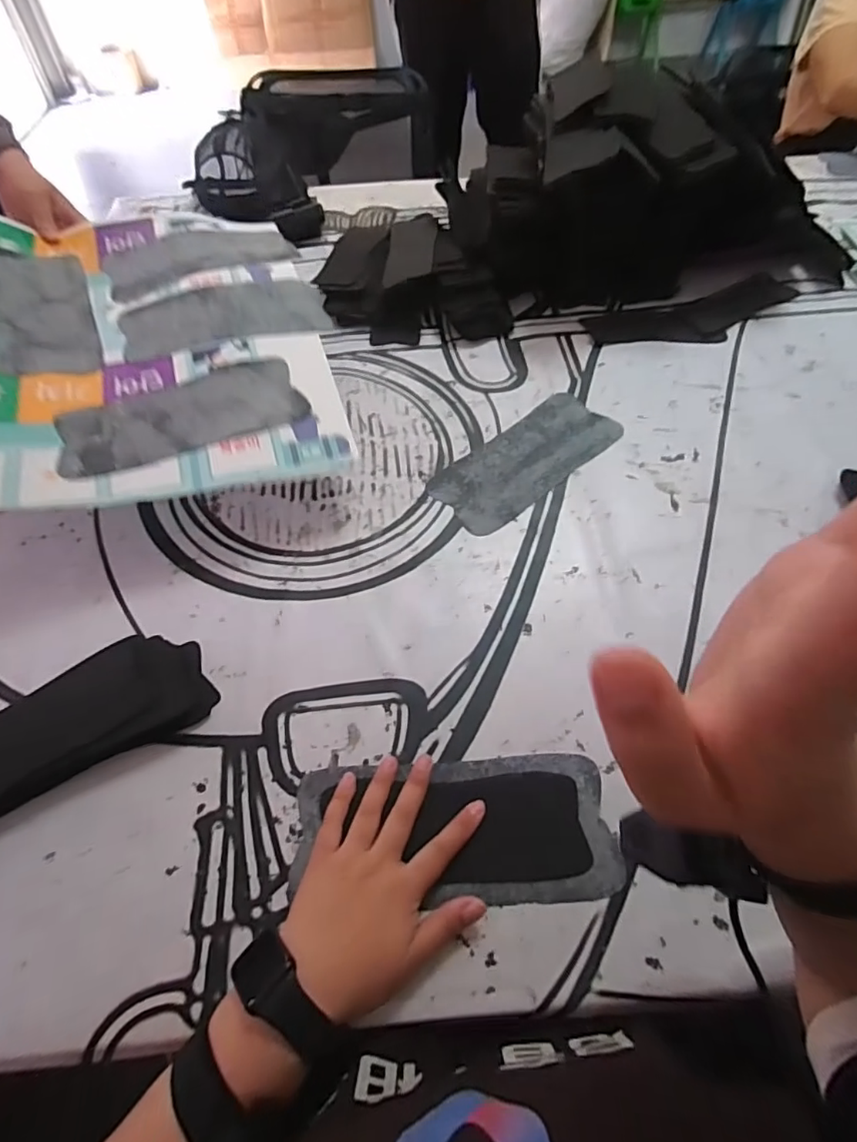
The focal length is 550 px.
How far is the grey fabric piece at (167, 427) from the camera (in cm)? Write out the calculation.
Edge pixels: (56, 470), (305, 398)
True span ≈ 25.4 cm
Span in the image = √((305 − 56)² + (470 − 398)²) = 259 px
Depth = focal length × true span ÷ span in the image = 550 × 25.4 ÷ 259 = 53.9 cm
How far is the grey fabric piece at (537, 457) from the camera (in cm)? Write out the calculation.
Edge pixels: (458, 520), (608, 417)
True span ≈ 20.2 cm
Span in the image = √((608 − 458)² + (520 − 417)²) = 182 px
Depth = focal length × true span ÷ span in the image = 550 × 20.2 ÷ 182 = 61.0 cm
